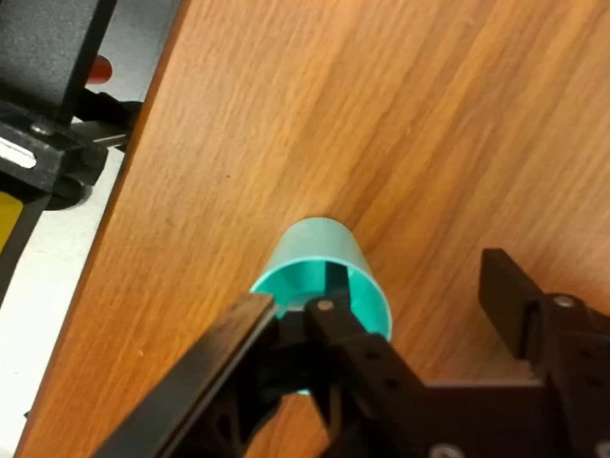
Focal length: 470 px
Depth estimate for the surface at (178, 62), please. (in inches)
It's roughly 7.5 in from the lens.
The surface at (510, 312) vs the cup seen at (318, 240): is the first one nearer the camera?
Yes
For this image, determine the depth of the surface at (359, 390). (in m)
Estimated at 0.088 m.
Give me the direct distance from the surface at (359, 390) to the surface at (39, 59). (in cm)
Best guess: 19.2 cm.
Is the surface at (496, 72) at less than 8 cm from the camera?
No
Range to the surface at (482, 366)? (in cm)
It's 22.4 cm away.
